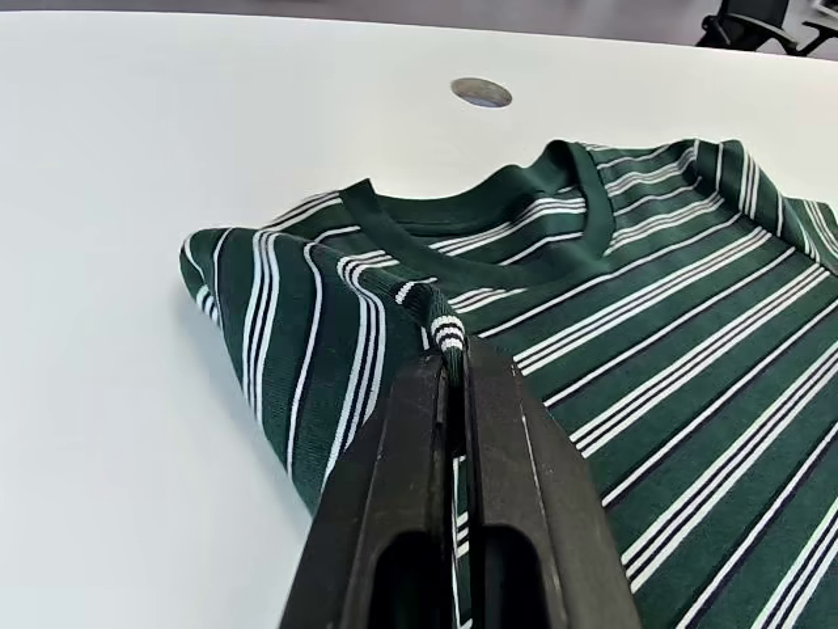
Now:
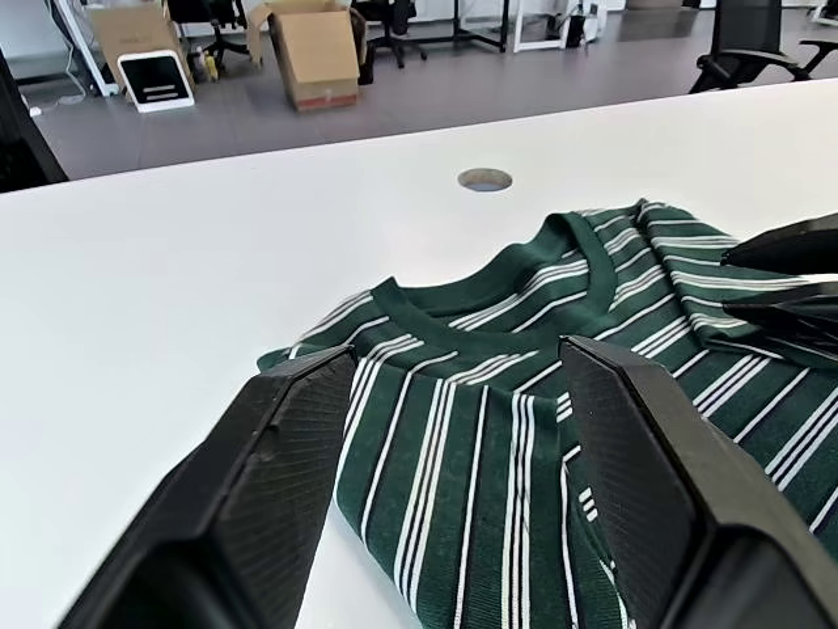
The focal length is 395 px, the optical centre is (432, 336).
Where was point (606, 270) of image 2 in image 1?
[605, 213]
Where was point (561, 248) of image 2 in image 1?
[560, 181]
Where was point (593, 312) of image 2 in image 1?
[588, 255]
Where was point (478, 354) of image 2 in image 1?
[460, 284]
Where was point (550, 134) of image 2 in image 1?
[558, 57]
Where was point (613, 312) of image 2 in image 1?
[608, 258]
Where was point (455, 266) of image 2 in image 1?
[439, 188]
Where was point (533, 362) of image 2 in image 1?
[520, 299]
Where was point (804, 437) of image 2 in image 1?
[780, 414]
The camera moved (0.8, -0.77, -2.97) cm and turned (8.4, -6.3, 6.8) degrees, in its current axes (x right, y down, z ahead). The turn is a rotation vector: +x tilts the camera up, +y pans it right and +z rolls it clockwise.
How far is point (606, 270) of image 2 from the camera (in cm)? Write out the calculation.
Same point in image 1: (605, 213)
Lens distortion: small
With the camera's turn undone = (605, 213) rotated by (-8.4, 6.3, -6.8) degrees = (639, 247)
Shift in x = 639 - 606 = 33 px
Pixels from centre = 639 - 432 = 207 px
Depth = (focal length * move right - pixels from centre * move ahead) / shift = (395 * 0.8 - 207 * (-2.97)) / 33 = (316 - (-614.79)) / 33 = 930.79 / 33 = 28.2 cm
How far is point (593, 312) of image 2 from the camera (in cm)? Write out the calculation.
Same point in image 1: (588, 255)
Lens distortion: small
With the camera's turn undone = (588, 255) rotated by (-8.4, 6.3, -6.8) degrees = (629, 291)
Shift in x = 629 - 593 = 36 px
Pixels from centre = 629 - 432 = 197 px
Depth = (focal length * move right - pixels from centre * move ahead) / shift = (395 * 0.8 - 197 * (-2.97)) / 36 = (316 - (-585.09)) / 36 = 901.09 / 36 = 25.0 cm
